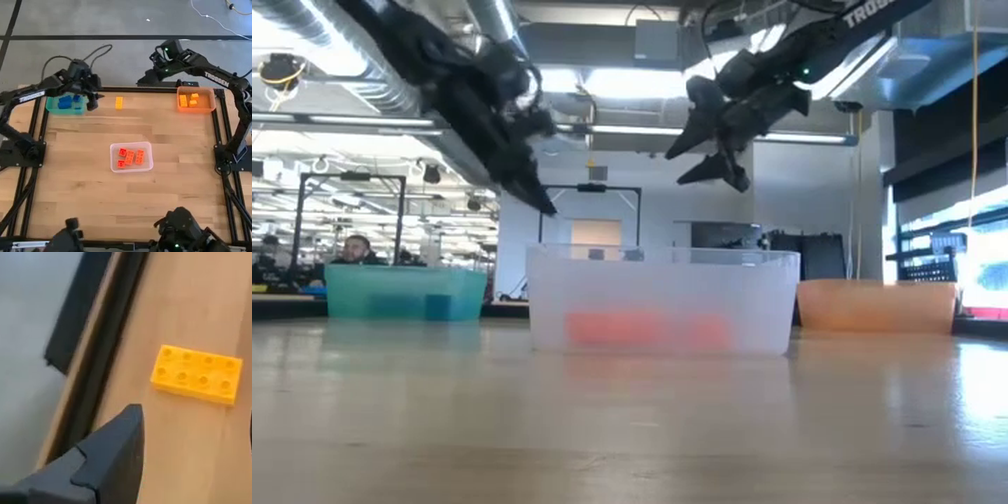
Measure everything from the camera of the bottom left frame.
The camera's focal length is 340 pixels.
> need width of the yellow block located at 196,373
0.036 m
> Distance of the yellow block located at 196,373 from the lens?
0.261 m
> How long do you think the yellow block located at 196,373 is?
0.065 m
